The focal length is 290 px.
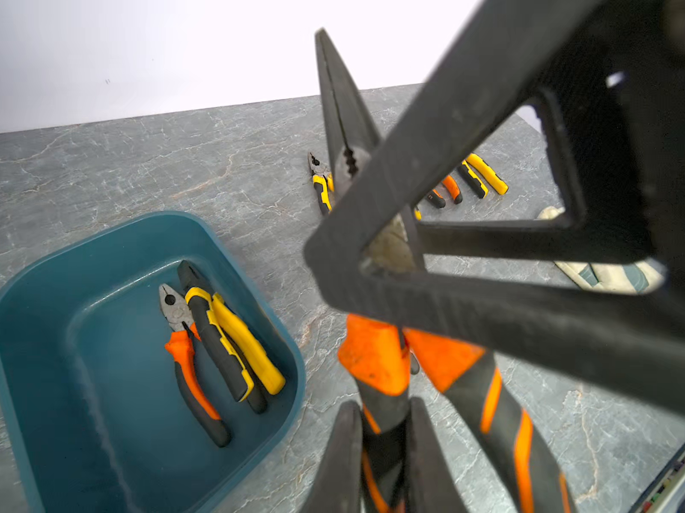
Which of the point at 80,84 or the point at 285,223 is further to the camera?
the point at 80,84

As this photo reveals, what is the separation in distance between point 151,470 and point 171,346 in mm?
90

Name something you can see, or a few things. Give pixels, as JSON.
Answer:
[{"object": "orange-and-black long-nosed pliers", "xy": [372, 355]}, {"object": "dark teal plastic storage box", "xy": [25, 285]}]

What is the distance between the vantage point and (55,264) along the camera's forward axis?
28.5 cm

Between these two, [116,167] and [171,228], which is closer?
[171,228]

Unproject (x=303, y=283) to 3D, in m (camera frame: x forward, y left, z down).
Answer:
(0.352, 0.044, 0.030)

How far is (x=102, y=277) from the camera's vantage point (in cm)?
31.8

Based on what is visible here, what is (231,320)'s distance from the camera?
29.7 cm

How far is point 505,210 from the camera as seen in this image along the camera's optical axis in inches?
17.33

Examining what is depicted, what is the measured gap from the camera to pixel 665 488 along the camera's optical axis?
24.7 cm

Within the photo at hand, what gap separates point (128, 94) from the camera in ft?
1.641

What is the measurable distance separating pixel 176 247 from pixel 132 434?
6.63 inches

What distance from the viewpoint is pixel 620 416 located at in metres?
0.280

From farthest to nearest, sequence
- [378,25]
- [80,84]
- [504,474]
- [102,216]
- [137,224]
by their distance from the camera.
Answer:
[378,25] → [80,84] → [102,216] → [137,224] → [504,474]

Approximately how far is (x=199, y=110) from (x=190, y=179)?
0.167m

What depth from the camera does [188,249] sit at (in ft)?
1.127

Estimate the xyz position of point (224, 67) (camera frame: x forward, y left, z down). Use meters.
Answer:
(0.515, 0.198, -0.303)

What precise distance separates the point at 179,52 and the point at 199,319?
429 mm
